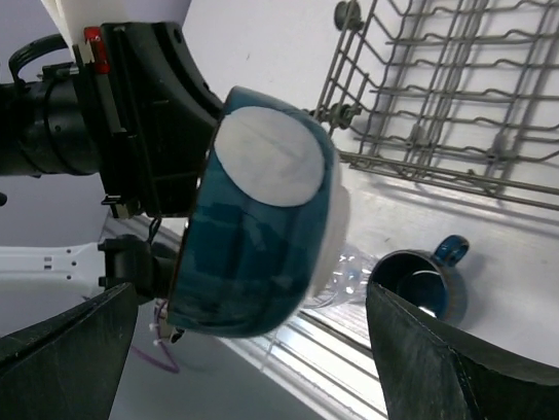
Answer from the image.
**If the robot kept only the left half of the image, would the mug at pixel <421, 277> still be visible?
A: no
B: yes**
A

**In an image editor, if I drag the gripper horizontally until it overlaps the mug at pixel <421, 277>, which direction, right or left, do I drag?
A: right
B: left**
A

